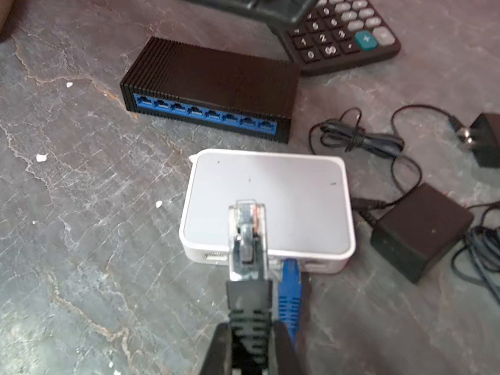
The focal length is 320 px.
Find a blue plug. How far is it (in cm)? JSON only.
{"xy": [289, 289], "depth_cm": 17.4}
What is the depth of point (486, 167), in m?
0.250
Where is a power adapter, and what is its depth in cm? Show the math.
Position in the image: (426, 222)
Edges: (387, 260), (449, 199)
Size in pixels = √((449 − 387)² + (260 − 199)²) = 87 px
Real size ≈ 5.3 cm
Distance from the camera = focal length × real size / size in pixels = 320 × 5.3 / 87 = 19.5 cm
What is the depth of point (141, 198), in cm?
22.6
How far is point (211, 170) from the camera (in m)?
0.214
